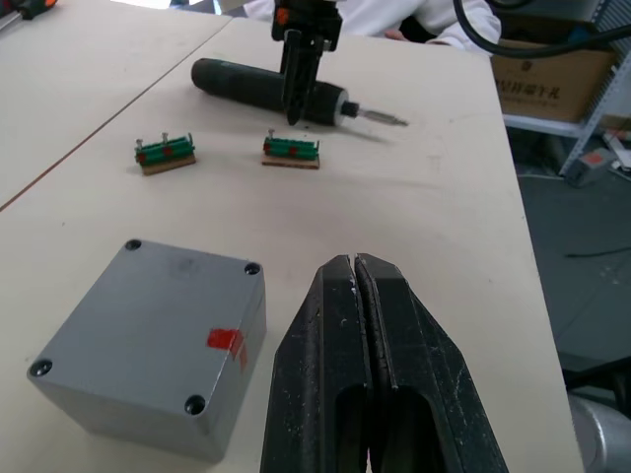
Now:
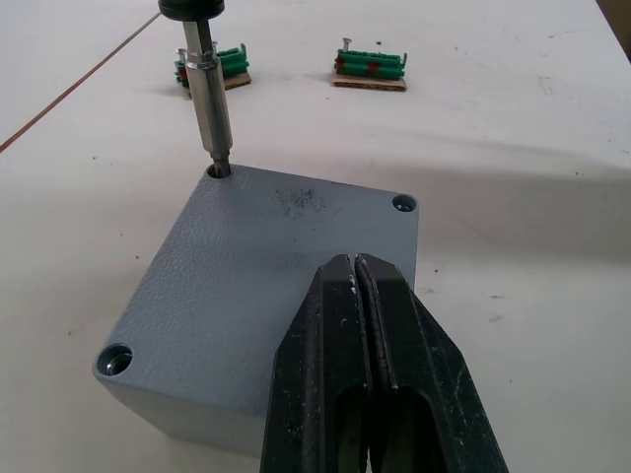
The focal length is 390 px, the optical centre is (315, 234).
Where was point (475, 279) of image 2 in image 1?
hidden
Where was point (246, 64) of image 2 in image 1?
[193, 148]
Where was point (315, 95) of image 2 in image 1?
[244, 173]
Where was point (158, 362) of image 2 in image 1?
[69, 367]
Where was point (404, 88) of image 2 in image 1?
[318, 166]
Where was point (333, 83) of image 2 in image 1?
[261, 162]
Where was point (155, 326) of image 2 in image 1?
[72, 346]
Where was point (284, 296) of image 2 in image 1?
[156, 328]
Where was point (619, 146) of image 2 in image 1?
[481, 215]
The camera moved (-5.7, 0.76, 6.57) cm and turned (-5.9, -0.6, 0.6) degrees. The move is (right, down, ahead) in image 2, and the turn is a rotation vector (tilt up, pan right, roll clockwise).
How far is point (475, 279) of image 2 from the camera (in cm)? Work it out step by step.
Same point in image 1: hidden, so can't triangulate
Depth ≈ 17.3 cm
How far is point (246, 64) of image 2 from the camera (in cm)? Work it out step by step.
Same point in image 1: (193, 148)
Lens distortion: small
Without the rotation = (193, 148) rotated by (5.9, 0.6, -0.6) degrees = (193, 106)
Parallax in x = 193 - 246 = -53 px
Pixels from centre = 193 - 315 = -122 px
Depth = (focal length × move right - pixels from centre × move ahead) / parallax = (390 × (-5.7) - (-122) × 6.57) / (-53) = (-2223 - (-801.54)) / (-53) = -1421.46 / (-53) = 26.8 cm
